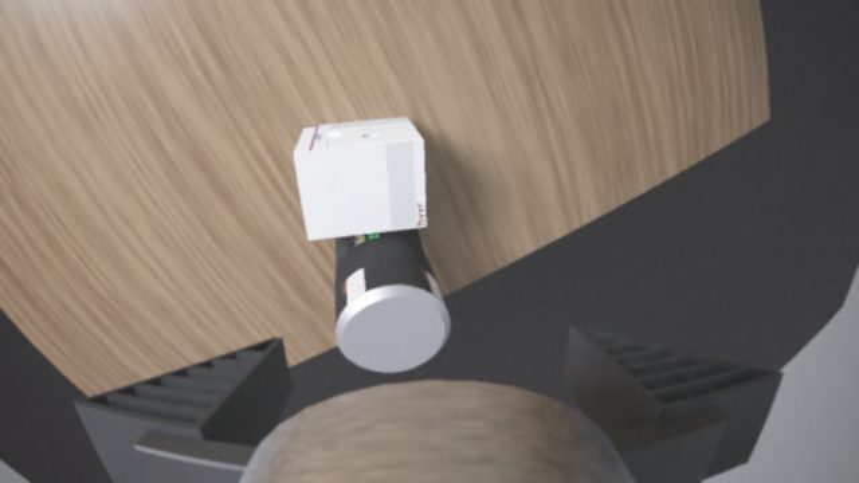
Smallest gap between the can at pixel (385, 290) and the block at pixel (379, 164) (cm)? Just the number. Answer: 0.4
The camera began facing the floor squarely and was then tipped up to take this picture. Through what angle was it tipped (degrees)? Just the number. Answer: 32
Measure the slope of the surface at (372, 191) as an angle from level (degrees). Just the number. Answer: 0
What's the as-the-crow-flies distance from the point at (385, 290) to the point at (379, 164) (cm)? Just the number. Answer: 7.4
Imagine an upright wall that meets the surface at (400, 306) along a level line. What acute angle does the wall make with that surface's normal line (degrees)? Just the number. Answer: 0
